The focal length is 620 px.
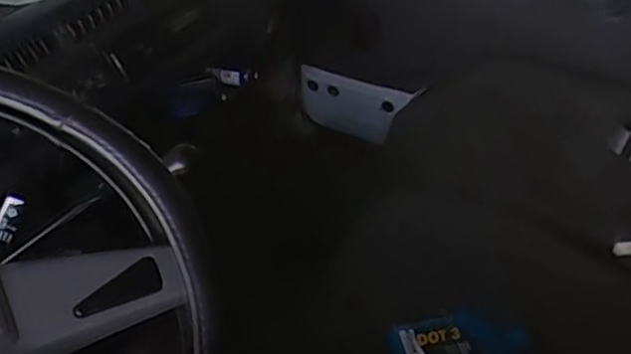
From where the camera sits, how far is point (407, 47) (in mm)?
1465

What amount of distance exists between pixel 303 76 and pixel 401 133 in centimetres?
33.5

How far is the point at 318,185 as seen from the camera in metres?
1.38

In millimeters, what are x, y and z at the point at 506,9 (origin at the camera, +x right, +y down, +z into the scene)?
(383, -337, 1238)

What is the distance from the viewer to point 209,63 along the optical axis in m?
1.17

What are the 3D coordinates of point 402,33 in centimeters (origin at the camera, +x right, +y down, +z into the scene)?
(20.7, -34.2, 146.6)

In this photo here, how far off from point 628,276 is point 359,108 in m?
0.88

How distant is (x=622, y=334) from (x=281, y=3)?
84.9 cm

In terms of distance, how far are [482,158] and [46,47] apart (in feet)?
3.04

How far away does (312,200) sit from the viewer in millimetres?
1311

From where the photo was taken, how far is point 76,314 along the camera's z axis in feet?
1.35

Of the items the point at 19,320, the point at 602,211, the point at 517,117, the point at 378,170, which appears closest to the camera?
the point at 19,320

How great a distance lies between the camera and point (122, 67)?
30.90 inches

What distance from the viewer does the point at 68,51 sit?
68.6 centimetres

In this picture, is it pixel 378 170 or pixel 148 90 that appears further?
pixel 378 170

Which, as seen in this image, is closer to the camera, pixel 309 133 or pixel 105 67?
pixel 105 67

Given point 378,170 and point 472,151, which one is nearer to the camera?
point 472,151

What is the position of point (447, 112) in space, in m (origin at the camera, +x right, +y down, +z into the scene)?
(0.299, -0.146, 1.399)

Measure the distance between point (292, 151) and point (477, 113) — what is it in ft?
1.34

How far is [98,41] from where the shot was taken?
733mm

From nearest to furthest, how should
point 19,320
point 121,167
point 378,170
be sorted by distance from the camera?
point 19,320, point 121,167, point 378,170

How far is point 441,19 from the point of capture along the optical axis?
1383 millimetres

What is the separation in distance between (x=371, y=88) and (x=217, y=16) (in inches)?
21.06
